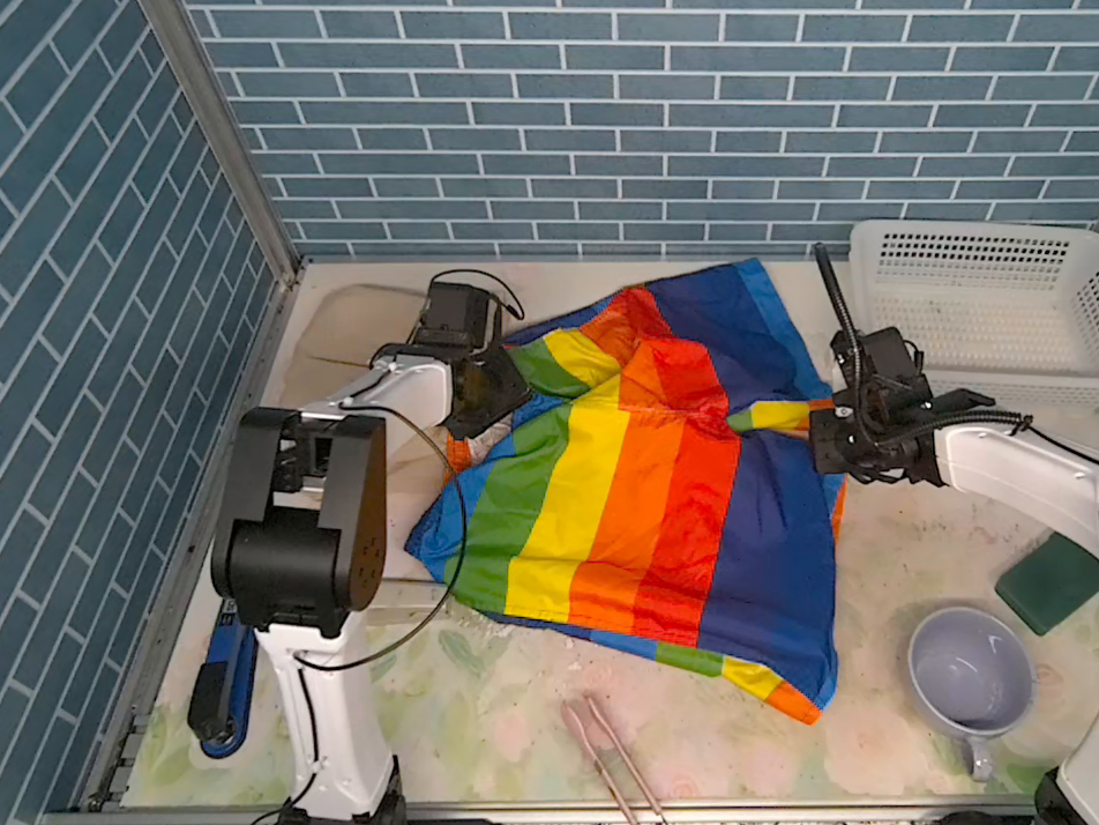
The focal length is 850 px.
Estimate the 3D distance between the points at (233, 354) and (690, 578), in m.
0.689
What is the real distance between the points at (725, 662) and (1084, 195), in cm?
82.3
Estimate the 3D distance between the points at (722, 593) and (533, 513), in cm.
22.1
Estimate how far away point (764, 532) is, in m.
0.947
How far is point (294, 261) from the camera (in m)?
1.277
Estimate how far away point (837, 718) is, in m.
0.836
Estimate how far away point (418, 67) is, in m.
1.036
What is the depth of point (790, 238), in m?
1.258
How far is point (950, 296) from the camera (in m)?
1.195
